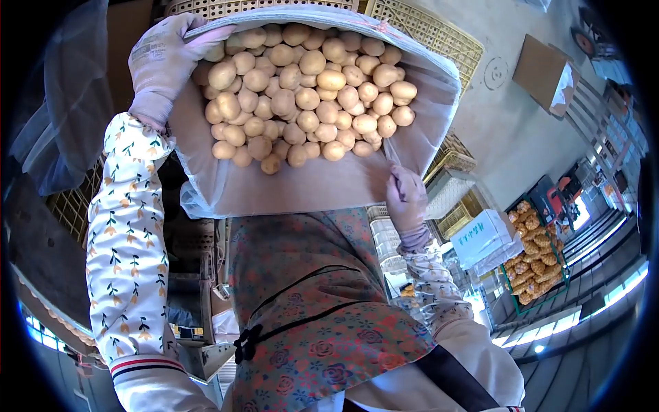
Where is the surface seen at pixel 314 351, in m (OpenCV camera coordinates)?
(-0.015, 0.133, 0.162)

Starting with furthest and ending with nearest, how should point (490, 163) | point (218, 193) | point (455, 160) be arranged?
point (490, 163), point (455, 160), point (218, 193)

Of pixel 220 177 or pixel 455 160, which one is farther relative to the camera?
pixel 455 160

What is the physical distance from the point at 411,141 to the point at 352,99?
0.517 ft

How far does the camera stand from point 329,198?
0.423 metres

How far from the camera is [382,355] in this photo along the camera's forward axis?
0.492 ft

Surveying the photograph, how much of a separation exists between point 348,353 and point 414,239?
0.268m

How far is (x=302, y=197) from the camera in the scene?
1.356 ft

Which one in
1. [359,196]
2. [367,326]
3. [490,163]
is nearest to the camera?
[367,326]

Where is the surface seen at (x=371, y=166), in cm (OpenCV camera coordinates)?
(9.9, -9.6, 49.9)

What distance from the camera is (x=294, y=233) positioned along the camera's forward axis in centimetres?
48.4

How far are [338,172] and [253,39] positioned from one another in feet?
1.083

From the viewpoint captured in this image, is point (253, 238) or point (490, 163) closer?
point (253, 238)

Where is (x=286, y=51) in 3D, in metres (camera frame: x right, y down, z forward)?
(-0.075, -0.264, 0.288)

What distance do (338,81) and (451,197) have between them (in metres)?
1.178

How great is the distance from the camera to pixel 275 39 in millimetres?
265

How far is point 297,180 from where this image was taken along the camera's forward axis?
446 mm

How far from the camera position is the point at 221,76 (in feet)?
0.826

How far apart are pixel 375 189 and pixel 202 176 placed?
1.140 ft

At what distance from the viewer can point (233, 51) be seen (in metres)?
0.257

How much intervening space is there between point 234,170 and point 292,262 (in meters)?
0.223

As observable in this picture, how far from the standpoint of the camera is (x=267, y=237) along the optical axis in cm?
45.5

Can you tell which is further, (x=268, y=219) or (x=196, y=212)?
(x=268, y=219)
